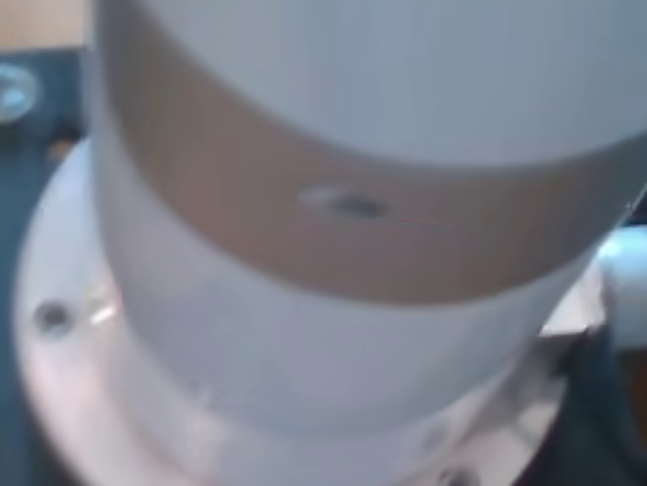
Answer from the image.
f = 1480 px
<question>What's the distance from my viewpoint to the spot at (x=235, y=426), in inches? Just the number.</question>
<answer>9.5</answer>
<question>Measured from the camera, is the spot at (x=137, y=96) farther than the spot at (x=462, y=396)? Reply YES or NO.</question>
<answer>NO</answer>
<question>Quick one: the spot at (x=289, y=13) or the spot at (x=159, y=316), which is farther out from the camera?</question>
<answer>spot at (x=159, y=316)</answer>
<question>Let me know the depth of the spot at (x=477, y=130). [inches] Just the number.</question>
<answer>5.9</answer>
<question>Find the real distance, not the image one, between the spot at (x=445, y=52) and the spot at (x=137, y=96). [inches] Just the number.</question>
<answer>2.1</answer>
<question>Depth to the spot at (x=445, y=52), please. [inches] Just the number.</question>
<answer>5.5</answer>
